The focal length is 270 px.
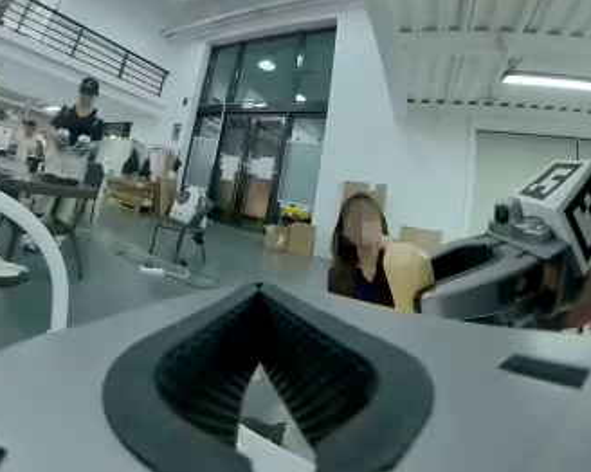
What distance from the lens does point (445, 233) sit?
3.966 m

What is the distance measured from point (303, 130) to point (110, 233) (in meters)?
3.781

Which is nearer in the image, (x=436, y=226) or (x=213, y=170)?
(x=436, y=226)

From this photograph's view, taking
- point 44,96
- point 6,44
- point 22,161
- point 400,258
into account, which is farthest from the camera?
point 44,96

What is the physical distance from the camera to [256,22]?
4.604 metres

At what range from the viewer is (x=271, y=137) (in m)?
5.191

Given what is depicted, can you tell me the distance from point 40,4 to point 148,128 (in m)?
3.950

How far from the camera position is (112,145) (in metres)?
6.108

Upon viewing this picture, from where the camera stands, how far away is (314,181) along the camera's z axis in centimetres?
494.0

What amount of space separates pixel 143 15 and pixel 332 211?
6.609 metres

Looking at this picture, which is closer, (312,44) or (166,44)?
(312,44)

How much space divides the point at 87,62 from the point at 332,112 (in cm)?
520.2

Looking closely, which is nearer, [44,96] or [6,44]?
[6,44]

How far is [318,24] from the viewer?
4402 mm

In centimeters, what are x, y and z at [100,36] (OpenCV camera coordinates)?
(-423.2, -409.7, 385.9)

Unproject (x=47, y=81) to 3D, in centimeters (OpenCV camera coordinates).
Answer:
(-512.6, -285.9, 358.6)

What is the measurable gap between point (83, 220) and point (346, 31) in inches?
212.88

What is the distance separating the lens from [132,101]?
5.074 meters

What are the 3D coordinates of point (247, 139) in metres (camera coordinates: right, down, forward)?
(-0.979, -1.988, 5.365)

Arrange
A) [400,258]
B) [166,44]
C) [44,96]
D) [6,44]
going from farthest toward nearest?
[166,44], [44,96], [6,44], [400,258]

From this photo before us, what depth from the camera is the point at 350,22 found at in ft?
13.354

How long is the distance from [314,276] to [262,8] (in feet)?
16.945

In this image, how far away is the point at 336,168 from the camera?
446.6cm
